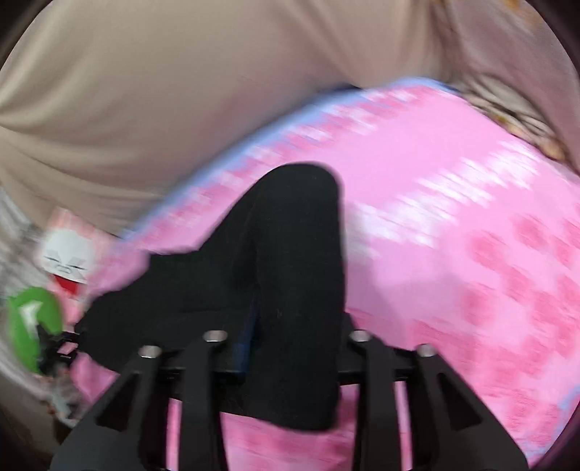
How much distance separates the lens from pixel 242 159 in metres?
0.541

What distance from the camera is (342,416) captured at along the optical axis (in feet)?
0.445

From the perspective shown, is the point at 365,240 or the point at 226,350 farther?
the point at 365,240

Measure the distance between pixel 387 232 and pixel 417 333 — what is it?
0.379 feet

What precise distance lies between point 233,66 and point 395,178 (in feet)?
1.314

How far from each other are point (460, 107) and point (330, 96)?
0.334 meters

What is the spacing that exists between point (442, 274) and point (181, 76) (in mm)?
563

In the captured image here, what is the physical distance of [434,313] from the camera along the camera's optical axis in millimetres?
154

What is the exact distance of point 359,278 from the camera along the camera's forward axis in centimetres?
21.2

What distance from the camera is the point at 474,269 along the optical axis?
0.498ft

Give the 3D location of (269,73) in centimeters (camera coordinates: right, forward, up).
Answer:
(-4.3, 40.0, 36.4)

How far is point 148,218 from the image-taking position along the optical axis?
2.373ft

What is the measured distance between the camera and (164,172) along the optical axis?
56.3 centimetres

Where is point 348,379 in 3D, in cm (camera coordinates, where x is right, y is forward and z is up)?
(2.1, 6.6, -5.1)

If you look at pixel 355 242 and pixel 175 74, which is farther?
pixel 175 74

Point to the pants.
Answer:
[297, 275]

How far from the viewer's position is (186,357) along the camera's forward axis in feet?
0.217

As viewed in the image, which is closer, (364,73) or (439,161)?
(439,161)
